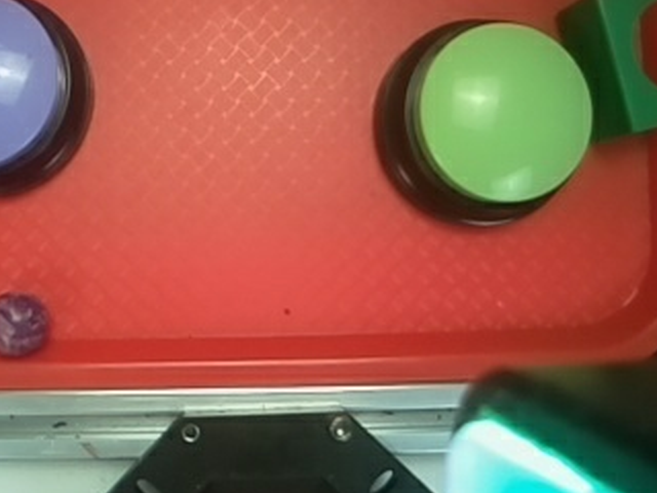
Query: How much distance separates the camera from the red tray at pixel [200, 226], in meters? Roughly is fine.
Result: Looking through the camera, the red tray at pixel [200, 226] is about 0.28 m away.
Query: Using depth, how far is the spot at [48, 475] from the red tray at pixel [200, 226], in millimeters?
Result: The red tray at pixel [200, 226] lies at a distance from the spot at [48, 475] of about 124 mm.
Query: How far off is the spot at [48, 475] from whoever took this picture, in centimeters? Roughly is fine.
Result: The spot at [48, 475] lies at roughly 27 cm from the camera.
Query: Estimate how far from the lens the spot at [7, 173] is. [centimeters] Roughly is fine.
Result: The depth of the spot at [7, 173] is 25 cm.
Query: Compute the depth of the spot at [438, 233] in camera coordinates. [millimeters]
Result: From the lens, the spot at [438, 233] is about 300 mm away.
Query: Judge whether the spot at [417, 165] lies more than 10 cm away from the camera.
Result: yes
